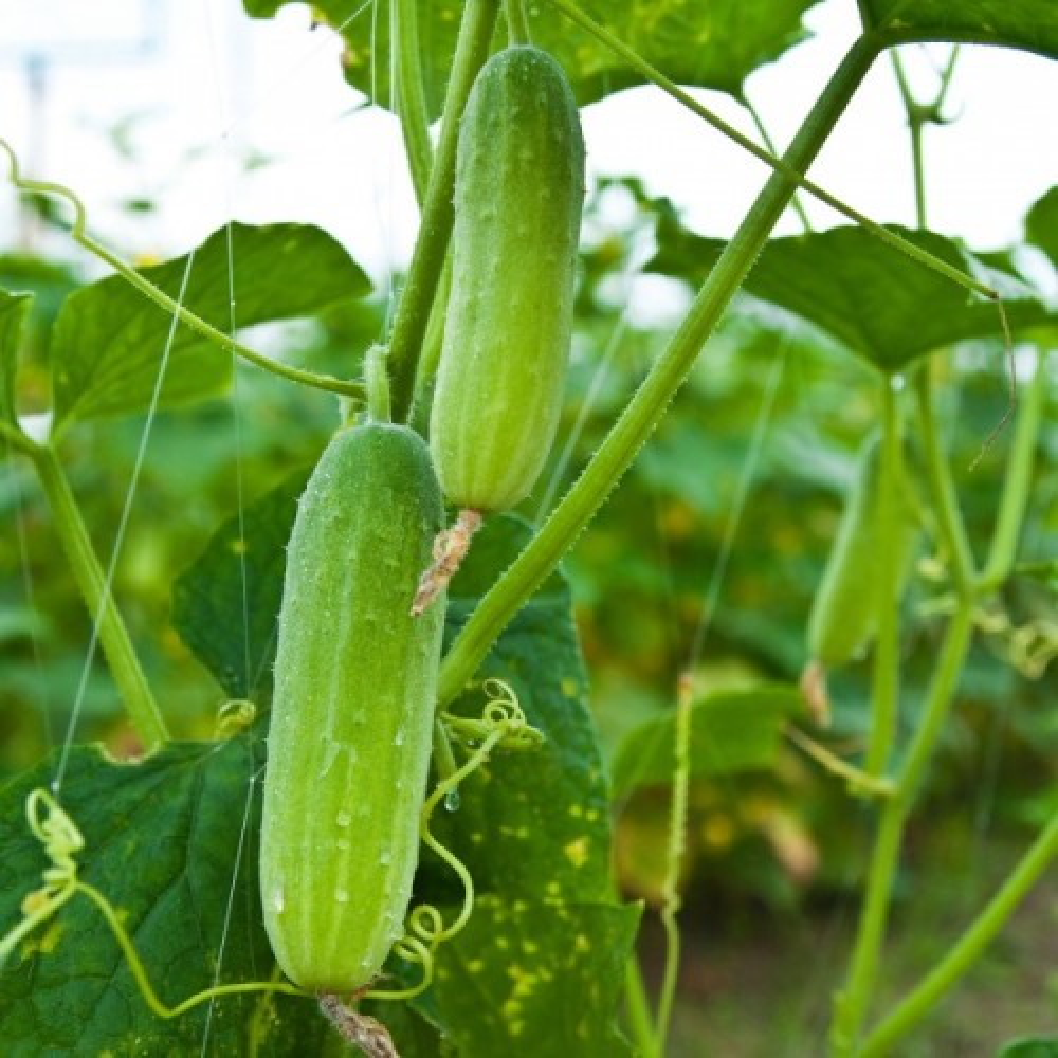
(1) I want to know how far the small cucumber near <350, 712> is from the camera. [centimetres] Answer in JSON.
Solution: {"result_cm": 52.2}
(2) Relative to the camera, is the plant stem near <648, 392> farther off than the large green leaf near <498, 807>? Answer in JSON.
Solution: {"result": false}
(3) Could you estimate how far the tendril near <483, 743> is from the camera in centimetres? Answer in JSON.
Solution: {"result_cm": 60.2}
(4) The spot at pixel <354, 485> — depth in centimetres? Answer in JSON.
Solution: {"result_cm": 54.3}
